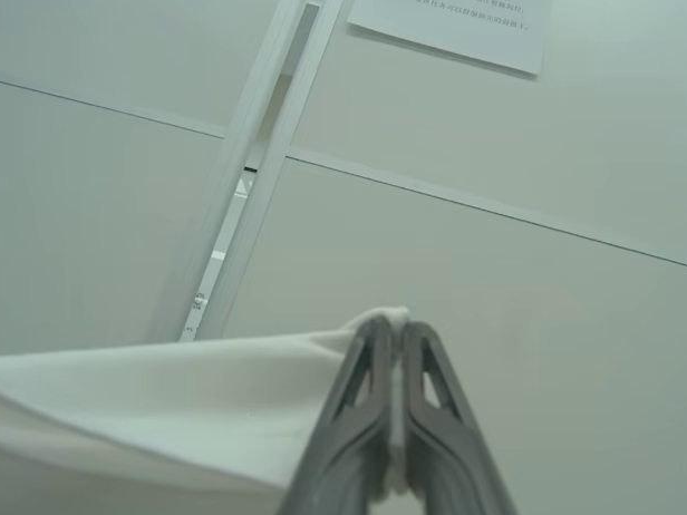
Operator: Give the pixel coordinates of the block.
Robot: I'd need a view that shows the block, and this one doesn't.
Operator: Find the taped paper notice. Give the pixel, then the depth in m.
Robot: (454, 10), 0.947 m
